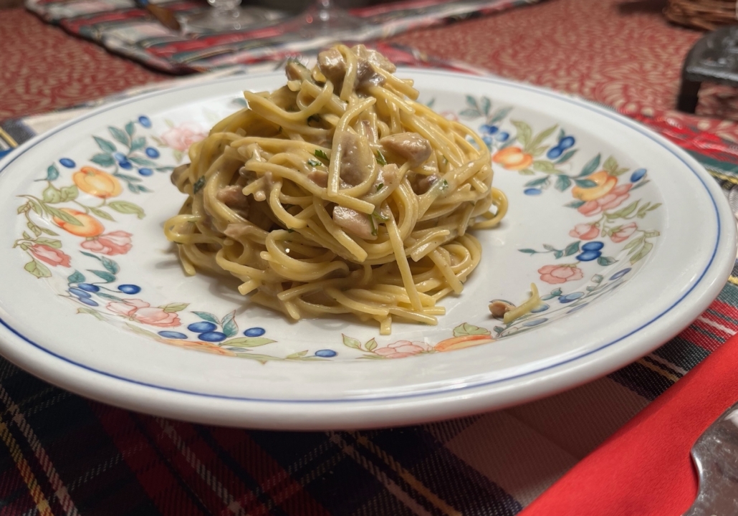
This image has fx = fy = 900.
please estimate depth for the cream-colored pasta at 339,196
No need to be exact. 29 cm
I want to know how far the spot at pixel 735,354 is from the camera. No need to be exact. 25 cm
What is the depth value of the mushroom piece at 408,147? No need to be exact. 31 cm
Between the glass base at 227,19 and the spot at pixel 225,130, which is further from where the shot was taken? the glass base at 227,19
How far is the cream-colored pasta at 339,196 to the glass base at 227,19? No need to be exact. 45 cm
